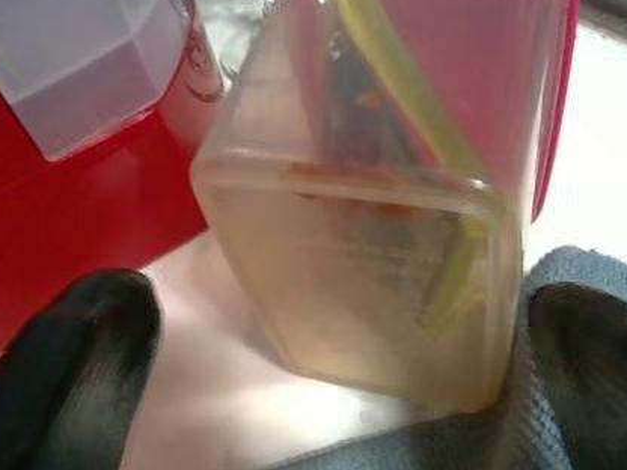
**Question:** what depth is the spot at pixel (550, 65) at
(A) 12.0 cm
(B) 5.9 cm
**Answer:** A

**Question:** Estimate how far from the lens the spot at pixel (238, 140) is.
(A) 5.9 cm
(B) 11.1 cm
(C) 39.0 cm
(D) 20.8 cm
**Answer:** B

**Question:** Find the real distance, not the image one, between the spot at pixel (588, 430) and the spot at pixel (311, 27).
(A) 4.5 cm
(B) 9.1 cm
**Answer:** B

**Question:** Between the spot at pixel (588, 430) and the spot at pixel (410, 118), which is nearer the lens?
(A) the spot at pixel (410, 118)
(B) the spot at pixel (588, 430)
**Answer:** B

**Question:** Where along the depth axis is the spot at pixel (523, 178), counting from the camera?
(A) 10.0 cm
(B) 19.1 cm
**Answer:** A

